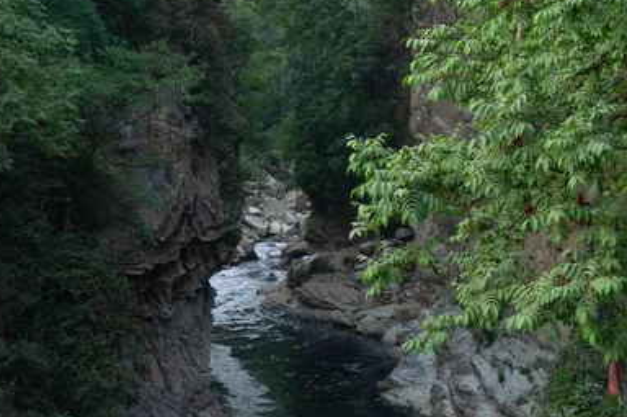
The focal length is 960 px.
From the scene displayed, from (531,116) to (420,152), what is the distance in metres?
1.32

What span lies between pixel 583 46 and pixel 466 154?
60.4 inches

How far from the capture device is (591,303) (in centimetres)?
813

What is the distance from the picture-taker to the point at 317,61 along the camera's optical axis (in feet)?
160

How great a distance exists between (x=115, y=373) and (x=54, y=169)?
195 inches

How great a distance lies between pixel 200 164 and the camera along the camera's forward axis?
1151 inches

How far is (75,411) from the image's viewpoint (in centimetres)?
1692

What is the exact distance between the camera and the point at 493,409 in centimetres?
2863

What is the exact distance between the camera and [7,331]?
56.8 ft

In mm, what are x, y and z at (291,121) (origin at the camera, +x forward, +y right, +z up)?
(49691, -1144, 4441)

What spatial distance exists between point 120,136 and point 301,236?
3395 centimetres

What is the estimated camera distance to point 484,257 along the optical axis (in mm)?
10253

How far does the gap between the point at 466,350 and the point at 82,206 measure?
14.3 m

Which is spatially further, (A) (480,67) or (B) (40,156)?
(B) (40,156)

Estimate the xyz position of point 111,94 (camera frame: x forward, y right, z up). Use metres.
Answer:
(21.24, -4.47, 2.54)

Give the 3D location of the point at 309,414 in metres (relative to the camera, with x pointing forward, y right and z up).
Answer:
(30.05, -0.12, -6.47)

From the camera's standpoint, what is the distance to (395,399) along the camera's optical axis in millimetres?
31651

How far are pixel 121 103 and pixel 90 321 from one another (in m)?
6.34

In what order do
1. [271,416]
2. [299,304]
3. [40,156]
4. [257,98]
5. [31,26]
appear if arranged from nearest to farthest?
[31,26], [40,156], [271,416], [257,98], [299,304]

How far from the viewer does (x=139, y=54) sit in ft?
76.3

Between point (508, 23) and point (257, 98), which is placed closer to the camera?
point (508, 23)

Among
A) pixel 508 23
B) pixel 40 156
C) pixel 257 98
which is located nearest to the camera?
pixel 508 23

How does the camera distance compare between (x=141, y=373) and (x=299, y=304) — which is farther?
(x=299, y=304)
